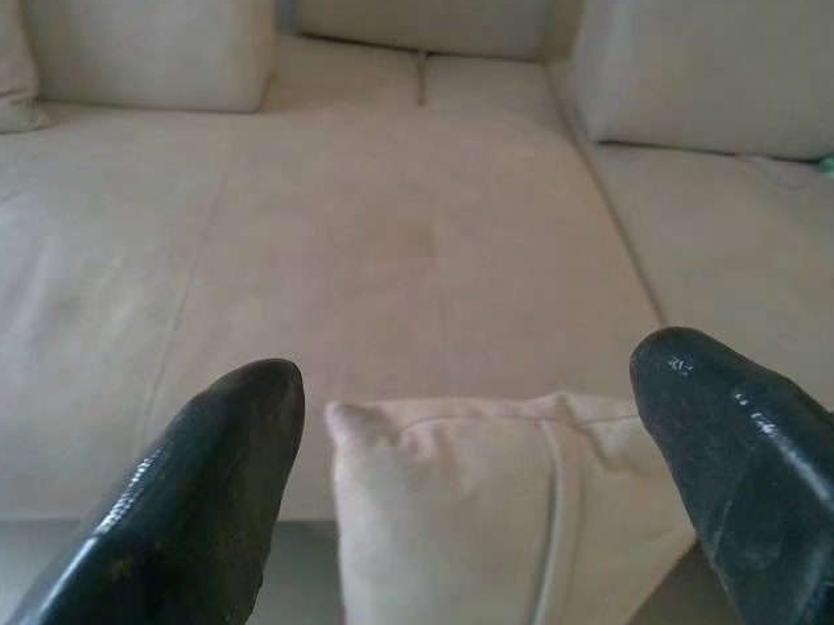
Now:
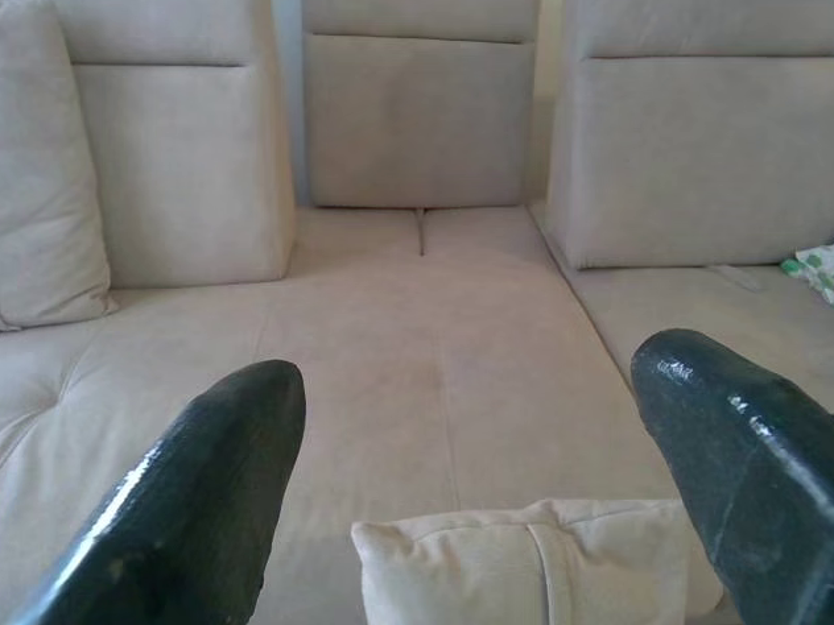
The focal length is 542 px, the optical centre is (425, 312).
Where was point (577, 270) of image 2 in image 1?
[596, 143]
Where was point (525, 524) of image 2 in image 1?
[537, 419]
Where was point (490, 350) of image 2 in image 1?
[491, 220]
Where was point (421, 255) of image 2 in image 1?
[420, 105]
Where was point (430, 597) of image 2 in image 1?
[418, 495]
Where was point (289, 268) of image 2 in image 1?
[263, 101]
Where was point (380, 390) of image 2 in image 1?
[363, 253]
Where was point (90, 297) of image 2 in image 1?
[9, 103]
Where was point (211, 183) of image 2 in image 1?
out of view
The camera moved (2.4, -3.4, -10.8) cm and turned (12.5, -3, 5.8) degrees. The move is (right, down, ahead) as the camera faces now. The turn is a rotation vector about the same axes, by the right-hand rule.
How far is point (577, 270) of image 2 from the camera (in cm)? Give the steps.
Same point in image 1: (596, 143)
Lens distortion: small
Corrected for the turn = (596, 143) rotated by (-12.5, 3, -5.8) degrees = (607, 247)
Parallax in x = 607 - 577 = 30 px
Pixels from centre = 607 - 425 = 182 px
Depth = (focal length * move right - pixels from centre * move ahead) / parallax = (542 * 2.4 - 182 * (-10.8)) / 30 = (1300.8 - (-1965.6)) / 30 = 3266.4 / 30 = 108.9 cm
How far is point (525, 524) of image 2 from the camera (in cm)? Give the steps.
Same point in image 1: (537, 419)
Lens distortion: small
Corrected for the turn = (537, 419) rotated by (-12.5, 3, -5.8) degrees = (593, 537)
Parallax in x = 593 - 525 = 68 px
Pixels from centre = 593 - 425 = 168 px
Depth = (focal length * move right - pixels from centre * move ahead) / parallax = (542 * 2.4 - 168 * (-10.8)) / 68 = (1300.8 - (-1814.4)) / 68 = 3115.2 / 68 = 45.8 cm
